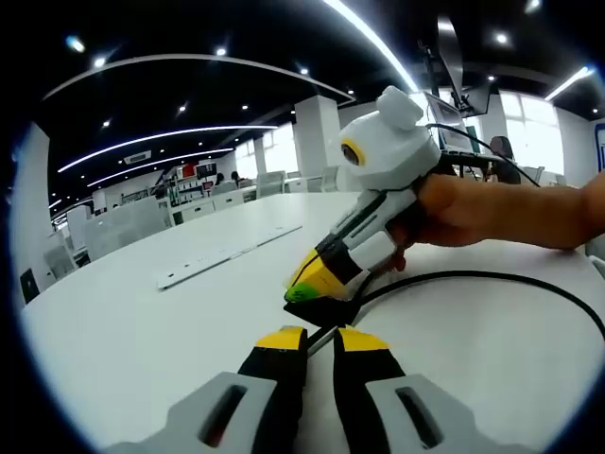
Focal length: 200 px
quick q: pixel (385, 255) farther from cam than pixel (311, 220)? Nope.
Figure out whether pixel (201, 318) or pixel (418, 345) is nearer the camera. Tell me briefly. Pixel (418, 345).
what's the real distance pixel (311, 220) to pixel (201, 318)
Use mm. Tell me briefly. Looks like 344 mm.
Give me the range from the camera to pixel (443, 114). Use mm. Tell me briefly. Maybe 581 mm.
Along the viewing direction, how far away is pixel (332, 254), in mm? Answer in a sentence. It's 158 mm away.
From the camera's point of view, is pixel (335, 274) more than 300 mm away? Nope.
